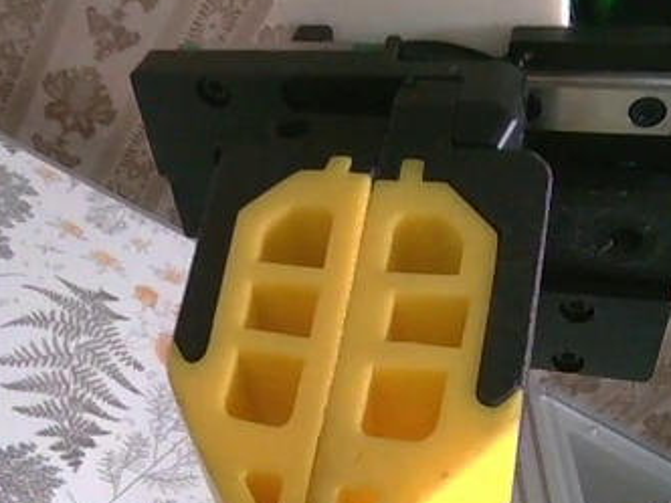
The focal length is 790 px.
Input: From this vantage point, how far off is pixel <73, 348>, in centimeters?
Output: About 51.2 centimeters.
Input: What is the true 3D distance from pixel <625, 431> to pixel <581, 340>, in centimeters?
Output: 76.4 centimeters
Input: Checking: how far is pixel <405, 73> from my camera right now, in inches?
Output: It's about 5.4 inches away.
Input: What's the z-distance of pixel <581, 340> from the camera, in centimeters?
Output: The depth is 16.1 centimeters.
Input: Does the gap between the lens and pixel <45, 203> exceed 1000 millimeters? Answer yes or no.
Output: No.
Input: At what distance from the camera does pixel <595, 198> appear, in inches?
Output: Estimated at 5.7 inches.
